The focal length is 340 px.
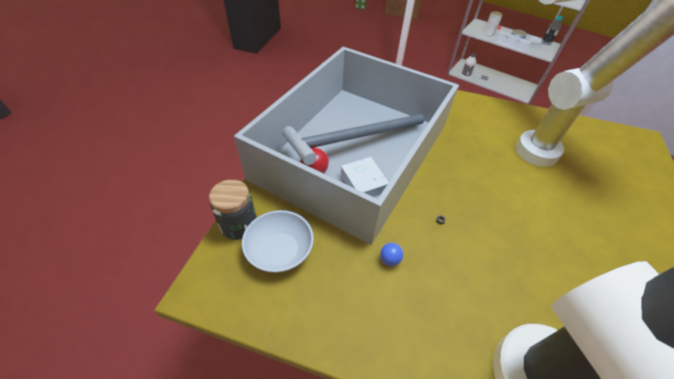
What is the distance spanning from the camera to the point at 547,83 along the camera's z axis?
2.294 metres

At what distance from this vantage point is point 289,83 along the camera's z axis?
218.4cm

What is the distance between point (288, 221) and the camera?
62.7cm

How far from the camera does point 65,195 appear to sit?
1.547 meters

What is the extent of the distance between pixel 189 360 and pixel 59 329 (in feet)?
1.587

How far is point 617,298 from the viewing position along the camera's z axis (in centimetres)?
32.1

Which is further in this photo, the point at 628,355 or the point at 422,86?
the point at 422,86

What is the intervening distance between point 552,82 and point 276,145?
0.579 m

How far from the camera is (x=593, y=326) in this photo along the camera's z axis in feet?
1.086

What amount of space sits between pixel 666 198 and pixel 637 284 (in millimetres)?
585

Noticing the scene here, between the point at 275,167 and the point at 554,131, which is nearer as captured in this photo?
the point at 275,167

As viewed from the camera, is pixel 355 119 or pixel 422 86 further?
pixel 355 119

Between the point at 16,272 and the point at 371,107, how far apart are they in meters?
1.482

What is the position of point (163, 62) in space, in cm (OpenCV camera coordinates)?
(-116.7, -85.3, 228.3)

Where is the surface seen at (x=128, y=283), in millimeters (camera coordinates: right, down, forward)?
(-794, 359, 1290)

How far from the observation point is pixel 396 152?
0.781 metres

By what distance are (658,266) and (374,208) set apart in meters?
0.542

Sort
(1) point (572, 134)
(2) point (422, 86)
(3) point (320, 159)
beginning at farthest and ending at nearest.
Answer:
1. (1) point (572, 134)
2. (2) point (422, 86)
3. (3) point (320, 159)

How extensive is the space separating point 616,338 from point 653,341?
0.026m

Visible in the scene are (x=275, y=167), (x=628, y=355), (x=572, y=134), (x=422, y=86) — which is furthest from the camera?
(x=572, y=134)

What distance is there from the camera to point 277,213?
62.0 cm

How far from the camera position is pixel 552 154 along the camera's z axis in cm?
74.8

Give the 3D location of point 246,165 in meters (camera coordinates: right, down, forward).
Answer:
(-0.180, -0.048, 0.672)
